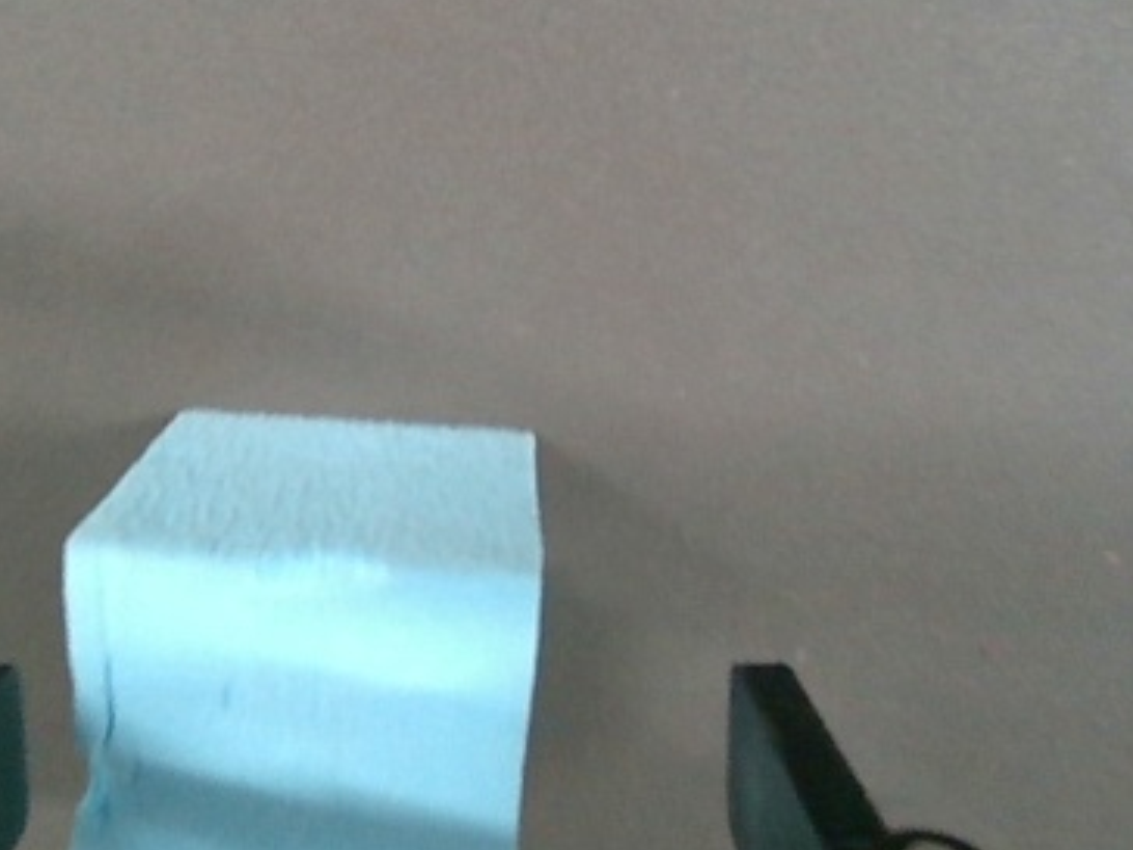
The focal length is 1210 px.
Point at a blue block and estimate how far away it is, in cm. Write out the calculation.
Location: (303, 596)
Edge pixels: (77, 704), (528, 726)
Span in pixels = sqrt((528 - 77)^2 + (726 - 704)^2) = 452 px
Real span: about 5.4 cm
Depth = focal length * real span / span in pixels = 1210 * 5.4 / 452 = 14.5 cm
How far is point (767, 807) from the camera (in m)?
0.130
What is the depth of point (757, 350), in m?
0.192
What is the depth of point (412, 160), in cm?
18.8
